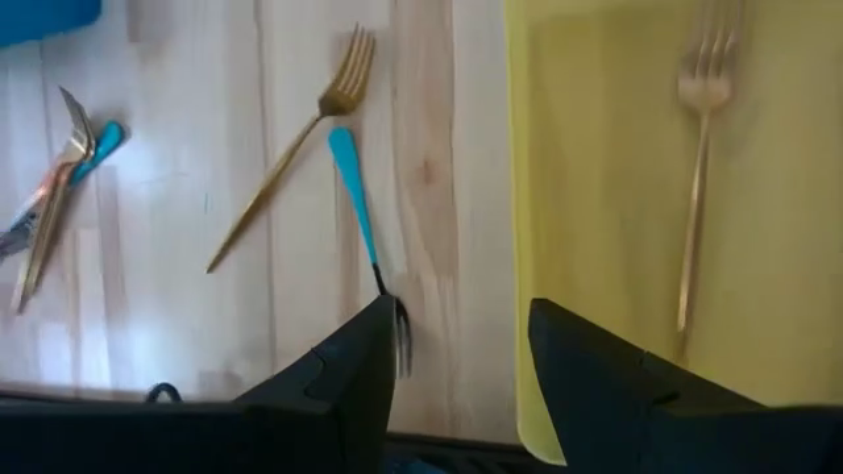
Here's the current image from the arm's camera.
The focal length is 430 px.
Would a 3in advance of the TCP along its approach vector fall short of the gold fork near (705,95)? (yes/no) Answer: yes
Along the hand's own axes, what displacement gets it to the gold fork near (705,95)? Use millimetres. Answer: 149mm right, 51mm up and 159mm forward
